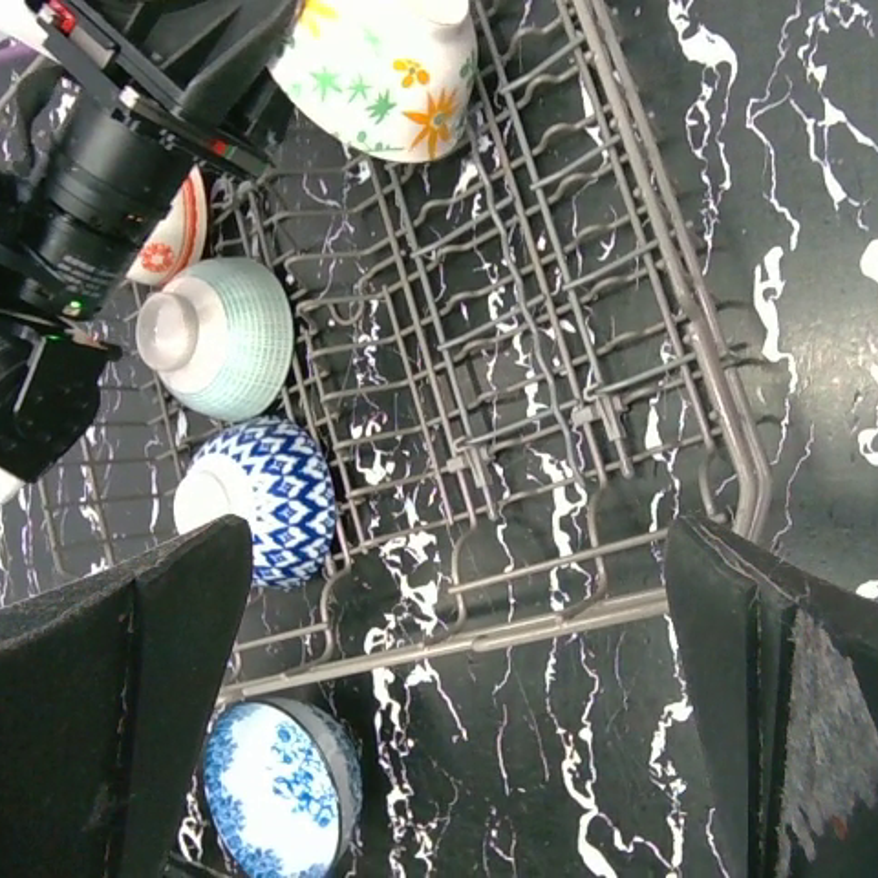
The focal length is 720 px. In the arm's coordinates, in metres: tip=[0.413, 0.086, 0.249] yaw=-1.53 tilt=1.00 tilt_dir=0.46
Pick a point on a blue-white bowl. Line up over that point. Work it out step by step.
Blue-white bowl: at (282, 769)
Spot straight below the gripper: (725, 478)
Offset right in the picture ~ -0.292 m
Offset up in the picture ~ -0.206 m
Picture right, in the arm's axes = (cos(yaw), sin(yaw)) = (cos(-1.53), sin(-1.53)) = (0.041, -0.999)
Picture up, in the arm's axes = (-sin(yaw), cos(yaw)) = (0.999, 0.041)
Move = offset right * picture right + offset up * picture up = -0.292 * (0.041, -0.999) + (-0.206) * (0.999, 0.041) = (-0.218, 0.283) m
New position = tip + move = (0.413, 0.086) + (-0.218, 0.283) = (0.195, 0.369) m
Length of the move = sqrt((-0.218)**2 + 0.283**2) = 0.357 m
Already lined up (within 0.02 m)? 0.357 >= 0.02, so no
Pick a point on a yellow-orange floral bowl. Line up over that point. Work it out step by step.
Yellow-orange floral bowl: at (379, 72)
Spot straight below the gripper: (725, 478)
Offset right in the picture ~ -0.129 m
Offset up in the picture ~ 0.184 m
Picture right, in the arm's axes = (cos(yaw), sin(yaw)) = (cos(-1.53), sin(-1.53)) = (0.041, -0.999)
Picture up, in the arm's axes = (-sin(yaw), cos(yaw)) = (0.999, 0.041)
Move = offset right * picture right + offset up * picture up = -0.129 * (0.041, -0.999) + 0.184 * (0.999, 0.041) = (0.179, 0.136) m
New position = tip + move = (0.413, 0.086) + (0.179, 0.136) = (0.592, 0.222) m
Length of the move = sqrt(0.179**2 + 0.136**2) = 0.225 m
Already lined up (within 0.02 m)? 0.225 >= 0.02, so no
